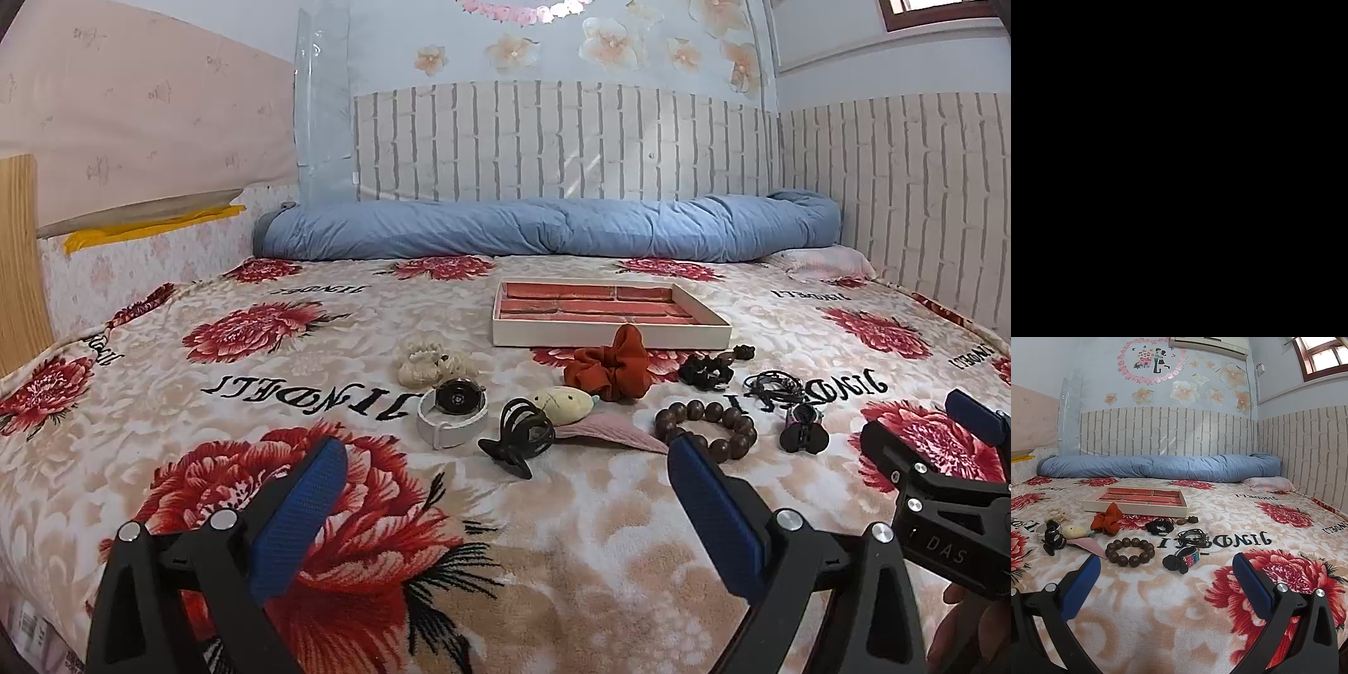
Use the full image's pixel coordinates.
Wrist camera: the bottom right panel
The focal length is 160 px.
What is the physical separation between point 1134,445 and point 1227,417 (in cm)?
95.5

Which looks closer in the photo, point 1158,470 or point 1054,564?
point 1054,564

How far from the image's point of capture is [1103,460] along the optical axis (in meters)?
1.04

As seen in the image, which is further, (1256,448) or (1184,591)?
(1256,448)

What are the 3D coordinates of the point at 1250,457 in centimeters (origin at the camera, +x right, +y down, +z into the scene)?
(54.9, -36.8, 111.3)

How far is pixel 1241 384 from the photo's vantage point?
1242mm

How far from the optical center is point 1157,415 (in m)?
1.31

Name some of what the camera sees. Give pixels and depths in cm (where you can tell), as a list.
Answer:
- colourful band [1189, 559]
- cream jewelry tray [1134, 510]: 45.5 cm
- rust scrunchie [1108, 520]: 31.0 cm
- brown bead bracelet [1130, 552]

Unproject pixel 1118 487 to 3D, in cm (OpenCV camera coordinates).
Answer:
(-26.5, -8.2, 65.9)

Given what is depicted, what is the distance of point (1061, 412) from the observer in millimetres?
1088

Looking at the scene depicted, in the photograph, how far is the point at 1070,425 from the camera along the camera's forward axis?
3.955 ft

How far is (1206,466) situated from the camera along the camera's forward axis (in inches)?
42.56

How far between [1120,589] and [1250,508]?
56.1cm

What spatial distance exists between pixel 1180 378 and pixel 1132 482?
118.7 cm

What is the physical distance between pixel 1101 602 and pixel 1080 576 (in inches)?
4.70

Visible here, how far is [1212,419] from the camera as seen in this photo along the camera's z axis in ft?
4.46

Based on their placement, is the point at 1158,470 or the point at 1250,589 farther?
the point at 1158,470

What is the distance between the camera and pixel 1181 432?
138.3 centimetres
